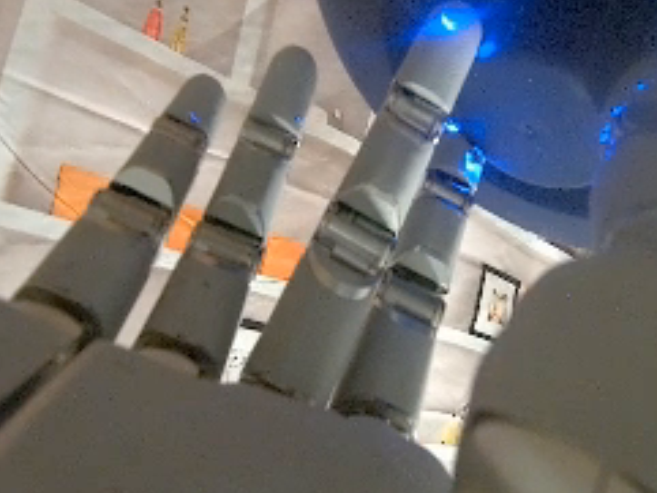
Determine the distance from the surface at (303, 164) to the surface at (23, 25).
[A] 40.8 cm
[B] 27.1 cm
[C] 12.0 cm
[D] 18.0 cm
[B] 27.1 cm
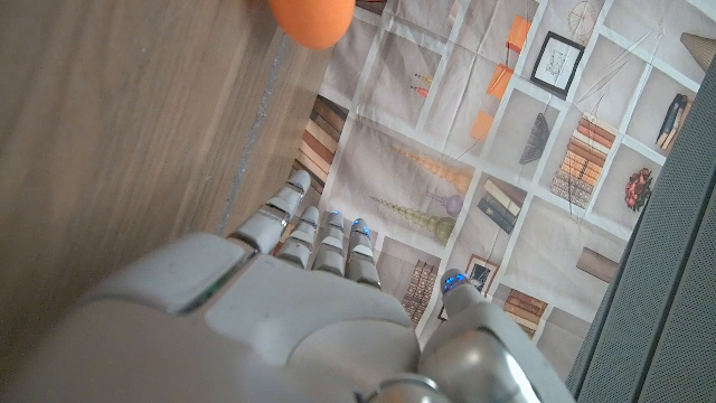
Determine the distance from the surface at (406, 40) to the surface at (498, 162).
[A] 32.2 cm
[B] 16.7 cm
[A] 32.2 cm
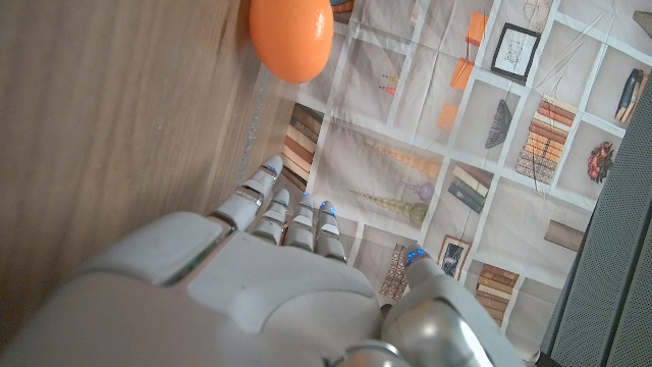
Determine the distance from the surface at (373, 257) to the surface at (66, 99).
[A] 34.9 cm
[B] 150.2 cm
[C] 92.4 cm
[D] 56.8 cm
[D] 56.8 cm
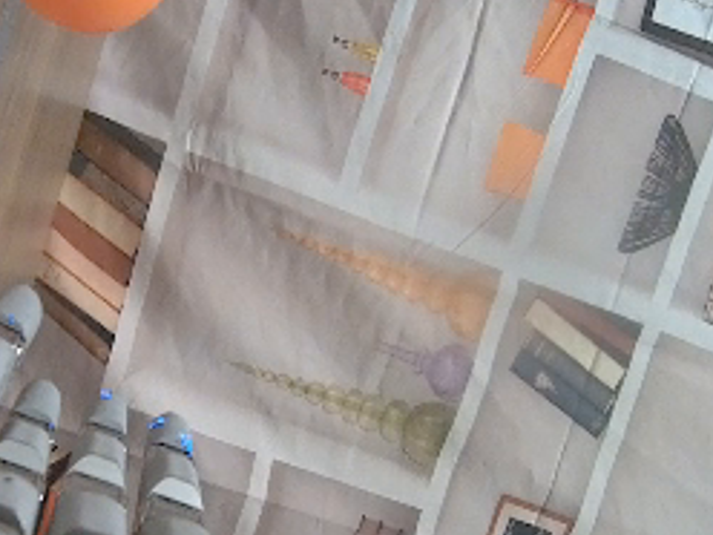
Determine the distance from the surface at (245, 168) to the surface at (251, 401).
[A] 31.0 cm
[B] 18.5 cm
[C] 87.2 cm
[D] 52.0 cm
[B] 18.5 cm
